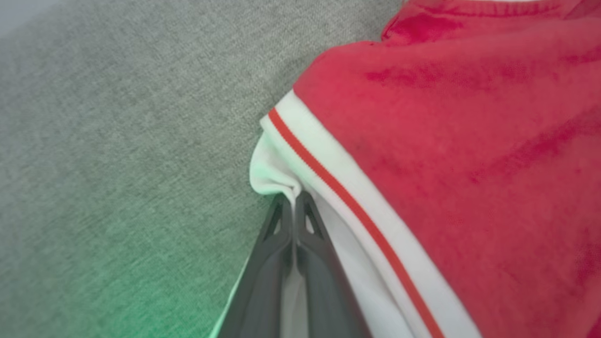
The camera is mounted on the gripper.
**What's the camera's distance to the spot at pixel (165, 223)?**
approximately 4.2 in

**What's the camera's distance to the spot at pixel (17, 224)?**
approximately 3.9 in

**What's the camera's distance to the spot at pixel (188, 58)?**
approximately 4.4 in

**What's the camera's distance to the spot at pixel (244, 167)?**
approximately 4.4 in

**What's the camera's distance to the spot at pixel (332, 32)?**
approximately 4.7 in

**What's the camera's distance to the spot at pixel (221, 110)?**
approximately 4.4 in

